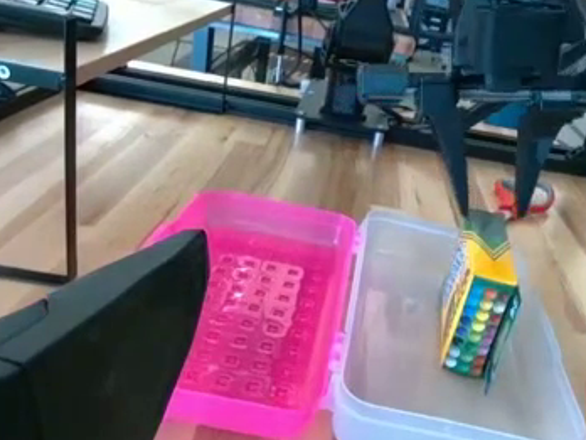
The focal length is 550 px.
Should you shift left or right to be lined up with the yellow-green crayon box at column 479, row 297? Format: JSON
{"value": "right"}
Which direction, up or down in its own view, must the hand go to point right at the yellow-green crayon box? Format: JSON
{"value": "down"}
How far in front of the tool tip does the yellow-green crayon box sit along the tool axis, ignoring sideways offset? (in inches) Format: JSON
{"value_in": 7.3}
